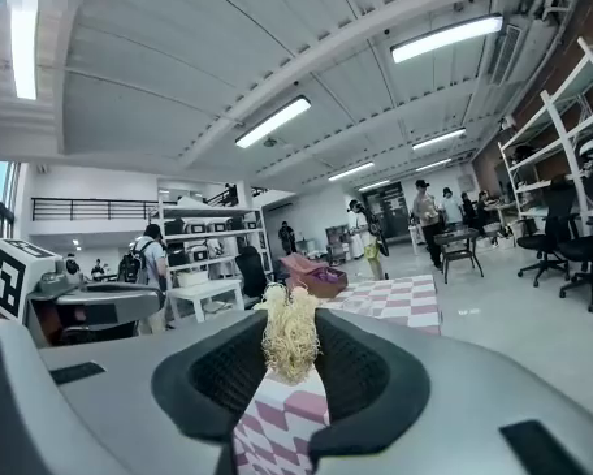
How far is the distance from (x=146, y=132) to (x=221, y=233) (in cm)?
197.7

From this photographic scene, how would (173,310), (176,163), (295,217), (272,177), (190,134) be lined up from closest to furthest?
(173,310)
(190,134)
(176,163)
(272,177)
(295,217)

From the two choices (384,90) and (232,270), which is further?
(232,270)

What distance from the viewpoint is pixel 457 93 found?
2.188m

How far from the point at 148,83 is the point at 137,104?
15.93 inches

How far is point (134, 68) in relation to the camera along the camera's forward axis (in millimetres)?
1151

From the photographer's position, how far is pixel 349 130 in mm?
3302

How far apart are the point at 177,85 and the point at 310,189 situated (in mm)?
4067

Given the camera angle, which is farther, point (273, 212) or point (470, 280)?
point (273, 212)

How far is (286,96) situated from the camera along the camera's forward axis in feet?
7.209

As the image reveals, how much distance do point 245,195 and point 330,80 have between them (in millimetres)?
3090

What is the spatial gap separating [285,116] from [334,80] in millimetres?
847

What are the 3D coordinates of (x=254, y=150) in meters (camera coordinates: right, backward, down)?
(-0.823, -3.498, -1.674)

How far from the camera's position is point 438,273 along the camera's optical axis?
9.758ft

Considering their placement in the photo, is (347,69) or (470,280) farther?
(470,280)

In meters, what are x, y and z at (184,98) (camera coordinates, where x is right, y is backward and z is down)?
(-1.357, -1.792, -1.628)

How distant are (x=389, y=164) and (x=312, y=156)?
2.650 m

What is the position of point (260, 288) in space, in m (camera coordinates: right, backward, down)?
(-0.579, -3.162, 0.835)

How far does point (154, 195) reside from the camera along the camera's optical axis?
724.2 centimetres

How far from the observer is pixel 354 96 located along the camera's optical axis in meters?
2.385

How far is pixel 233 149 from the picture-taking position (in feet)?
10.794

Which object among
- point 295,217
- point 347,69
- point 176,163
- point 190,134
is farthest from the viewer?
point 295,217

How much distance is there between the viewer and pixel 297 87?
6.762ft
